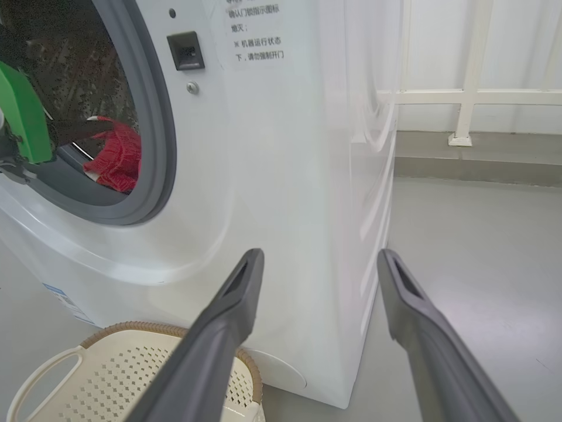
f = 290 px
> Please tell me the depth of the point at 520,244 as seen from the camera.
The range from the camera to the point at 520,244 is 610 mm.
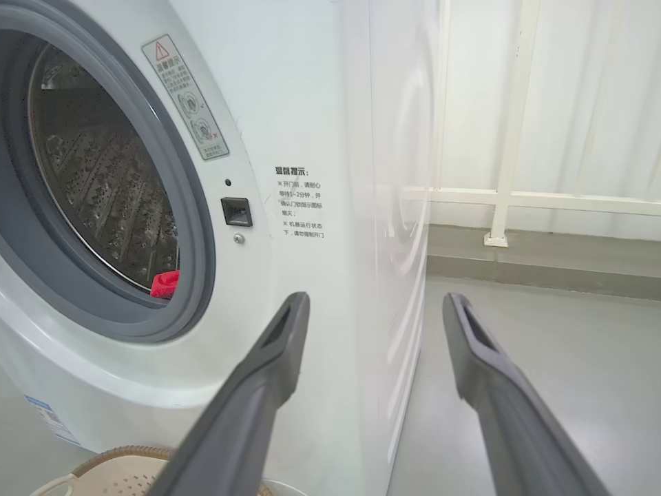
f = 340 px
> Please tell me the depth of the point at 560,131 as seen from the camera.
The range from the camera to the point at 560,131 is 959 mm.
